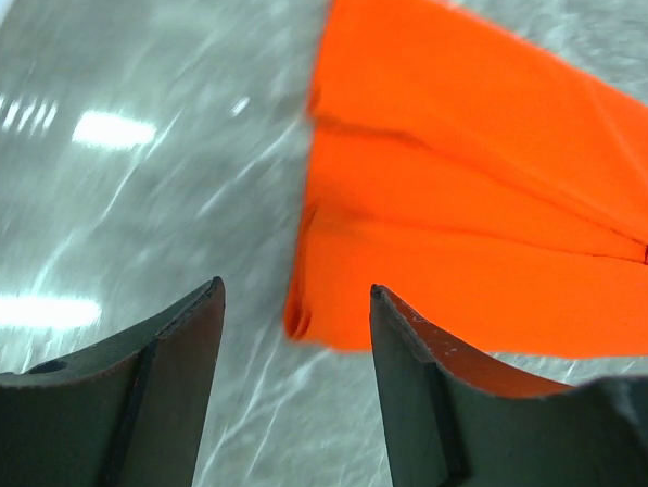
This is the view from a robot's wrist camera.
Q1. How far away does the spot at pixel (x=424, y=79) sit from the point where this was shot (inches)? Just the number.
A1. 11.0

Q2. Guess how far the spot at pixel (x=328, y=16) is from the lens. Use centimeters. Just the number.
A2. 25.6

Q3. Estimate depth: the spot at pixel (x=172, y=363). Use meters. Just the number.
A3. 0.096

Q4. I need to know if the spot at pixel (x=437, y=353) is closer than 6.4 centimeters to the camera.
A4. no

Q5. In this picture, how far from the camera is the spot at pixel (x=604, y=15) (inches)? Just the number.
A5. 13.5

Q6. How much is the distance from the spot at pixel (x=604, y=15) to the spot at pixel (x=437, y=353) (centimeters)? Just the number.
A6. 38.5

